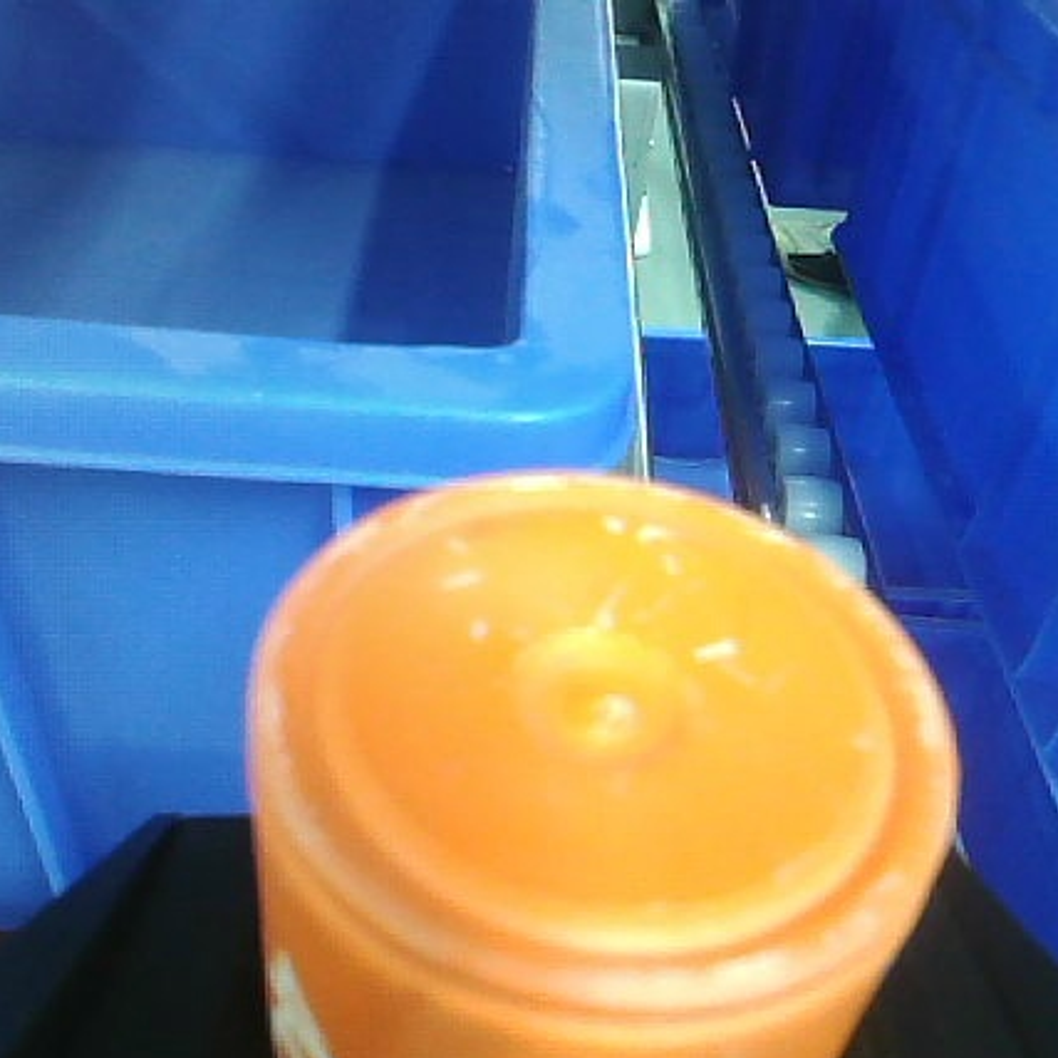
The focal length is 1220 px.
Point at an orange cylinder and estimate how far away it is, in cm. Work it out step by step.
Pixel: (598, 719)
Edge pixels: (256, 831), (955, 831)
Size in pixels = 955 - 256 = 699 px
Physical size ≈ 4.3 cm
Depth = focal length * physical size / size in pixels = 1220 * 4.3 / 699 = 7.5 cm
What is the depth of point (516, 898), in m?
0.07
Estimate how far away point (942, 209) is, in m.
0.44
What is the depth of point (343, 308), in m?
0.51
